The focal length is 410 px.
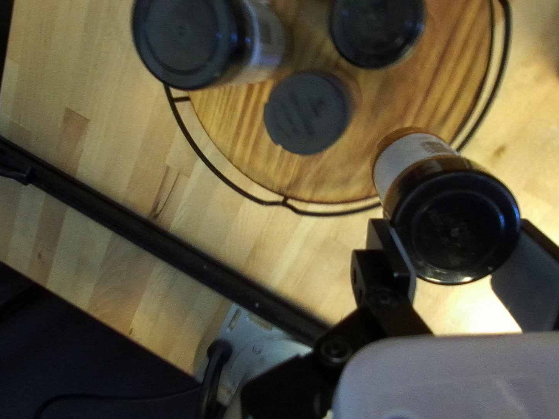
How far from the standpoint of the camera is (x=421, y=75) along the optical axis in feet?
0.960

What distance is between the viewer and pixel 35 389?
70.1 cm

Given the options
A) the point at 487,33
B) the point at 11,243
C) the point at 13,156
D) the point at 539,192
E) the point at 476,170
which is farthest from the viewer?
the point at 11,243

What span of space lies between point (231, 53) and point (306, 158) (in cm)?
14.4

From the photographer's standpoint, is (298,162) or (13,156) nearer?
(298,162)

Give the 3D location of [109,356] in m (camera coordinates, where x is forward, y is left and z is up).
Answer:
(0.812, 0.340, -0.295)

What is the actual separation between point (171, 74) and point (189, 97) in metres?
0.157

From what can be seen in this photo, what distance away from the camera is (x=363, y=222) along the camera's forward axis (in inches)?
14.28

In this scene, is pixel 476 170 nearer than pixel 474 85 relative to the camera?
Yes

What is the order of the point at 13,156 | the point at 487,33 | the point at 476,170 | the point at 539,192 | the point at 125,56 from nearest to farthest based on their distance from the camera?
the point at 476,170 < the point at 487,33 < the point at 539,192 < the point at 125,56 < the point at 13,156

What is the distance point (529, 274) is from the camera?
0.133m

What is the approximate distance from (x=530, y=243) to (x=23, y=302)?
36.92 inches

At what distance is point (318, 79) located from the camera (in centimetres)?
20.3

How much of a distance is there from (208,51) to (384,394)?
0.576 ft

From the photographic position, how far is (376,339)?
0.346 ft

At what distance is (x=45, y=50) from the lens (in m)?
0.389

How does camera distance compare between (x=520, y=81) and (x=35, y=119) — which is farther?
(x=35, y=119)

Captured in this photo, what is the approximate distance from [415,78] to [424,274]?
0.618ft

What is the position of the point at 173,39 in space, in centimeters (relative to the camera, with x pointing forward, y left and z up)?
(20.0, 5.1, 8.2)

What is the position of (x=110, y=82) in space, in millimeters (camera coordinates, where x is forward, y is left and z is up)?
(382, 157, 117)

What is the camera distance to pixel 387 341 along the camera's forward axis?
8.1 centimetres

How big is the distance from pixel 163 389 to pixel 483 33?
2.614 feet

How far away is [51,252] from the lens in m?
0.467
